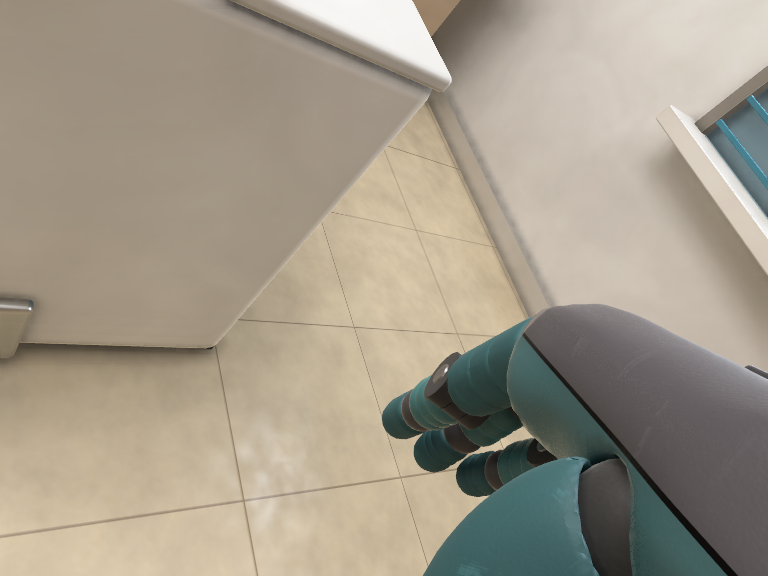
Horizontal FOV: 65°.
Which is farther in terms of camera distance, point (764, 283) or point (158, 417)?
point (764, 283)

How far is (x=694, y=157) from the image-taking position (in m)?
1.829

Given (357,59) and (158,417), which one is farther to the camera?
(158,417)

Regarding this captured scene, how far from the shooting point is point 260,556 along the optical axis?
4.032 feet

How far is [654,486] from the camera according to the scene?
2.71 inches

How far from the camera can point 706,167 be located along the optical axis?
5.904 feet

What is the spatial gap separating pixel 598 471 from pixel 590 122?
245.5 cm

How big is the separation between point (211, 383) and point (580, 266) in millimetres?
1493

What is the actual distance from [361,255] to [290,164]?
3.402ft

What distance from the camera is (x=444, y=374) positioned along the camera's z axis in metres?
0.166

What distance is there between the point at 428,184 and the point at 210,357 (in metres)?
1.395

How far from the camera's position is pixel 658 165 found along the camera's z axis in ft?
6.880

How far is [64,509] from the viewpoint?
106.5 centimetres

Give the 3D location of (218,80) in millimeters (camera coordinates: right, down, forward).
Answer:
(-215, -269, 780)

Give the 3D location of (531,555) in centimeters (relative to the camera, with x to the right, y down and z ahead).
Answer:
(1.8, 3.4, 7.5)

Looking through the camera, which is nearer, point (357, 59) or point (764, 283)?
point (357, 59)

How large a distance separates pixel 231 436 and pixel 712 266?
1.567 metres

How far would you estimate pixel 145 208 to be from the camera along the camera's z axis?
3.090 ft

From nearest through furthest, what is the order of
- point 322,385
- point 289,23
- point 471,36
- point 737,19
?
point 289,23
point 322,385
point 737,19
point 471,36

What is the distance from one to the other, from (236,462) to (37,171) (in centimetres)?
74.6

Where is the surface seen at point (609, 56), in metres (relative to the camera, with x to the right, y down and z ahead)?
(0.856, -0.879, 2.282)

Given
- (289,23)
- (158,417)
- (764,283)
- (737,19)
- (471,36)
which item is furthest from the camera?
(471,36)

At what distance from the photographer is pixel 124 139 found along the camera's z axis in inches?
32.13
